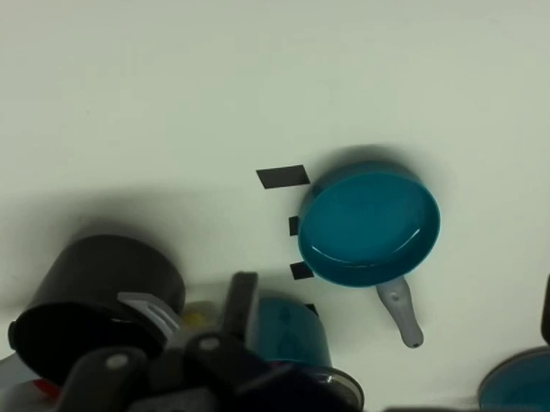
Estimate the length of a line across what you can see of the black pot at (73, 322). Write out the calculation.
Real span ≈ 13.2 cm
Edge pixels: (54, 382), (150, 246)
Apparent span = √((150 - 54)² + (382 - 246)²) = 166 px
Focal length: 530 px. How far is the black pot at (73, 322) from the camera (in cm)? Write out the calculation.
Depth = focal length × real span / apparent span = 530 × 13.2 / 166 = 42.1 cm
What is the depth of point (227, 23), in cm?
34.6
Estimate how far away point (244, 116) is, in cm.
38.4
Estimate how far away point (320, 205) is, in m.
0.431
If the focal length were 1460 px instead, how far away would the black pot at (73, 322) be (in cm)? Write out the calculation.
Depth = focal length × real span / apparent span = 1460 × 13.2 / 166 = 116.1 cm
